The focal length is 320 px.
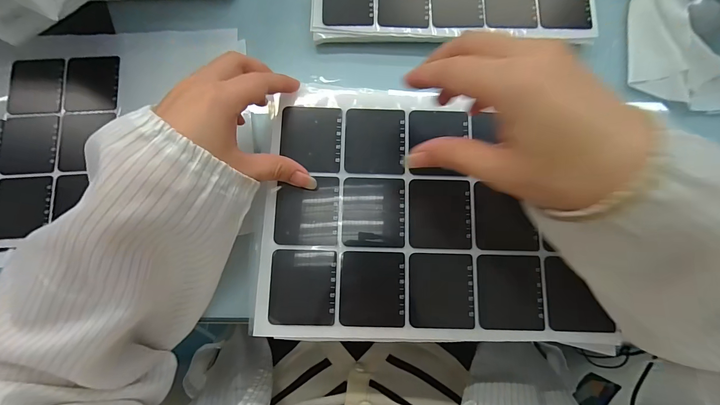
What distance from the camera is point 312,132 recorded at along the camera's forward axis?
0.264m

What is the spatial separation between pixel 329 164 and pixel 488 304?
0.166 m

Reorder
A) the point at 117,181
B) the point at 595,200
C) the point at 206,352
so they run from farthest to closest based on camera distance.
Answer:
the point at 206,352
the point at 117,181
the point at 595,200

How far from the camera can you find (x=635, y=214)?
0.428 ft

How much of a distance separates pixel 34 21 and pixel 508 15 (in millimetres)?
418

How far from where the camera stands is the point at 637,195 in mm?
128

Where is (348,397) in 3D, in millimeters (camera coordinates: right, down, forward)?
(-11, 191, 313)

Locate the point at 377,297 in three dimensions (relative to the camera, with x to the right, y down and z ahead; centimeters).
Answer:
(1.4, 7.3, 24.5)

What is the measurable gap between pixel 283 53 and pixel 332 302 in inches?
10.49

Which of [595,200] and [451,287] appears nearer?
[595,200]

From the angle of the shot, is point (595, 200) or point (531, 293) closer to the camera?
point (595, 200)

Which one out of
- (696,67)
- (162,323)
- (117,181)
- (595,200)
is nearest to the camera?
(595,200)

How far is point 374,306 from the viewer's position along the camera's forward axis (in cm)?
24.3

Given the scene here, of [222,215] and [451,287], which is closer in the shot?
[222,215]

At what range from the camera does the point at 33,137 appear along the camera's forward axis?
319 millimetres

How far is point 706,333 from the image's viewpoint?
0.161 m

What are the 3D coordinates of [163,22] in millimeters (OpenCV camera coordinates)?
(-211, -193, 344)

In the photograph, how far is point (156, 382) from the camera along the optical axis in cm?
27.3

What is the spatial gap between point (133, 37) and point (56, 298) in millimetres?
255

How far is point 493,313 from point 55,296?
0.290 metres

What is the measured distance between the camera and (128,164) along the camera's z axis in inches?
6.91

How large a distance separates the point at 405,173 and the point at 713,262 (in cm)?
17.6

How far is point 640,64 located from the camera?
0.314 m
